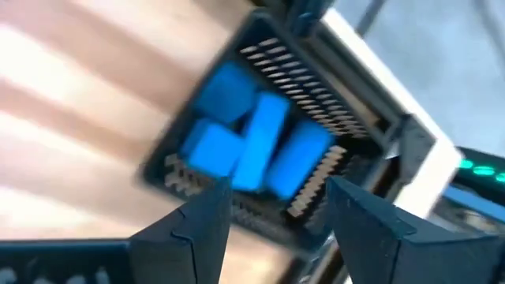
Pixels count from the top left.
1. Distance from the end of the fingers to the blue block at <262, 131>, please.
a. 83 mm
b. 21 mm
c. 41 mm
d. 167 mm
a. 83 mm
